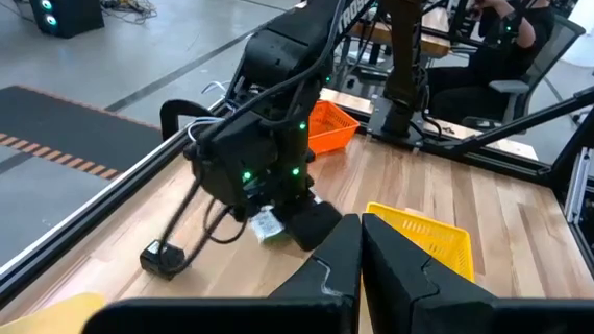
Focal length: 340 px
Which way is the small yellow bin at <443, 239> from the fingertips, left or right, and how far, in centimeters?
Just about 15.2cm right.

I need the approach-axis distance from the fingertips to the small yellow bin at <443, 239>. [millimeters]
That'd be 352mm.

